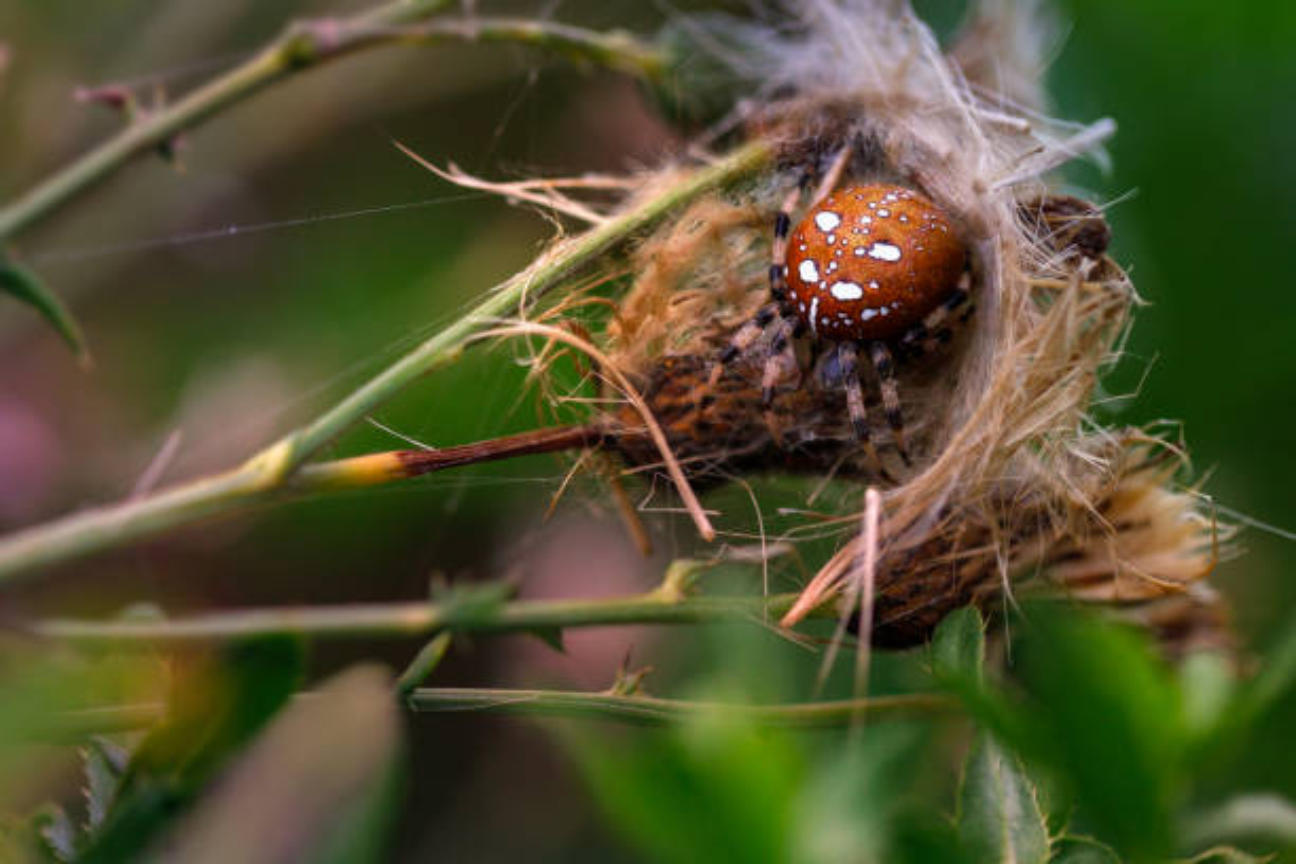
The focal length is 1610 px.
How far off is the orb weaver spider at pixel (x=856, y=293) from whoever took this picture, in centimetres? About 12.0 cm.
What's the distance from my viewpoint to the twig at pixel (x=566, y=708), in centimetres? About 10.7 cm.
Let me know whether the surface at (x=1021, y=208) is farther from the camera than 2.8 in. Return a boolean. True
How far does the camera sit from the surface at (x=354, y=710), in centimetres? About 8.5 cm.
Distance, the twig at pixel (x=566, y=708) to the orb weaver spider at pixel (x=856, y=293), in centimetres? About 3.8 cm.
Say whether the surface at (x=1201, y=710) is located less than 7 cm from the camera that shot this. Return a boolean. False
